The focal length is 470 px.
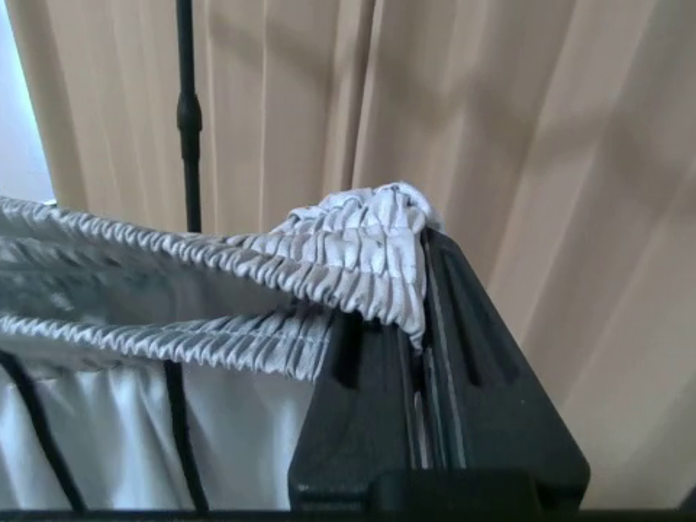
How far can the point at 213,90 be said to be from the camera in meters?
0.856

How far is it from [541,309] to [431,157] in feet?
0.965

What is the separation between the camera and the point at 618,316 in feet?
2.140

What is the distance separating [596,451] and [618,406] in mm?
118

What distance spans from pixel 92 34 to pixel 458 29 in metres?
0.791

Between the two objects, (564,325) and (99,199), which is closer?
(564,325)

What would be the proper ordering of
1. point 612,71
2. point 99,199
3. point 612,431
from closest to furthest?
point 612,71 → point 612,431 → point 99,199

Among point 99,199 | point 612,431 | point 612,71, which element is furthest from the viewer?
point 99,199

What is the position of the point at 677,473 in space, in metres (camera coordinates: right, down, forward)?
(0.531, 0.342, 0.723)

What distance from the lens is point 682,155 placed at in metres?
0.522

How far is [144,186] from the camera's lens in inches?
43.99

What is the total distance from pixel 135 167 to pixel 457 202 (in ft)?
2.537

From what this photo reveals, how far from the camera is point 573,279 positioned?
66.9cm

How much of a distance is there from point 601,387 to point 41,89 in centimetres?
136.0

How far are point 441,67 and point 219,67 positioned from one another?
40.7 centimetres

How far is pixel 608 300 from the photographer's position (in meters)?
0.647

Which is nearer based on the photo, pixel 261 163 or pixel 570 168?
pixel 570 168

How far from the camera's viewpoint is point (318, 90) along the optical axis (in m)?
0.767

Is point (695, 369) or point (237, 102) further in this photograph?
point (237, 102)

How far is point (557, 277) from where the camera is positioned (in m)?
0.686

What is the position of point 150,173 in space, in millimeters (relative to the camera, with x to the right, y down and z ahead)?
(-445, -198, 1087)

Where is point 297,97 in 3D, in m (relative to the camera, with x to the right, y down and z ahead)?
(-0.082, -0.271, 0.788)

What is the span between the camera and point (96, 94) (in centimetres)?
106.5
